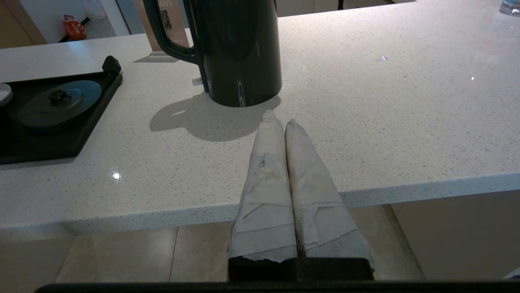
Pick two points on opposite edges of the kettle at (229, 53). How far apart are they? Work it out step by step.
Actual size ≈ 18.1 cm
Edges: (166, 53), (280, 53)
Size in the image = 280 − 166 = 114 px
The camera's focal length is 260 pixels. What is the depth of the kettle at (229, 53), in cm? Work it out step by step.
Depth = focal length × actual size / size in the image = 260 × 18.1 / 114 = 41.3 cm
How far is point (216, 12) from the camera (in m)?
0.348
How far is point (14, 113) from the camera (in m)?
0.487
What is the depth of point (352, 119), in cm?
39.9
